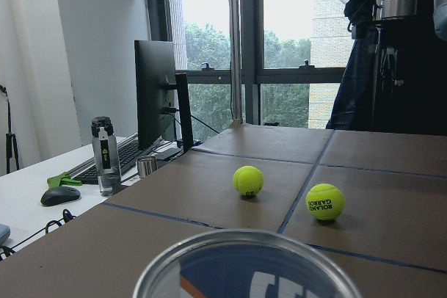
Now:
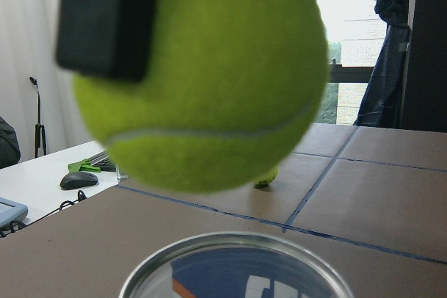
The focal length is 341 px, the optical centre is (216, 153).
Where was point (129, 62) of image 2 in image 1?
moved
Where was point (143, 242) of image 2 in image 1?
[138, 263]
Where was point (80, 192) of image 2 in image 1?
[65, 211]
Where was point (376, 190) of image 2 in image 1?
[358, 197]
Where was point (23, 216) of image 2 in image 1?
[5, 237]
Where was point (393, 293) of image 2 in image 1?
out of view
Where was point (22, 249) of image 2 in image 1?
[13, 277]
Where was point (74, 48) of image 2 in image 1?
moved
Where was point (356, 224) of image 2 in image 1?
[342, 233]
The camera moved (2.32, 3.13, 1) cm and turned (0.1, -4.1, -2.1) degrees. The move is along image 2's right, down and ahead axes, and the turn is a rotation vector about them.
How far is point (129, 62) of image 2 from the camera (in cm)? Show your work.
In image 1: it moved, so can't triangulate
Estimated depth ~ 13.4 cm
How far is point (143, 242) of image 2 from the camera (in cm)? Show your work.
In image 1: (138, 263)
Lens distortion: small
Corrected for the turn = (138, 263) rotated by (-0.1, 4.1, 2.1) degrees = (159, 260)
Parallax in y = 260 - 242 = 18 px
Pixels from centre = 260 - 153 = 107 px
Depth = (focal length * move down - pixels from centre * move ahead) / parallax = (341 * 3.13 - 107 * 1) / 18 = (1067.33 - 107) / 18 = 960.33 / 18 = 53.4 cm
